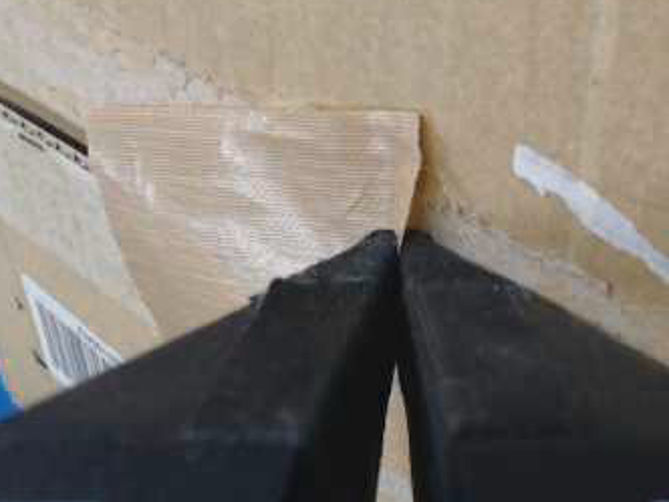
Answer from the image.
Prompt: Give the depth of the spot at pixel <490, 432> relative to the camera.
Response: 85 mm

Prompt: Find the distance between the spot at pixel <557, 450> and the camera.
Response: 80 mm

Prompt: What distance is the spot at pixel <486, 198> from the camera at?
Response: 158 mm

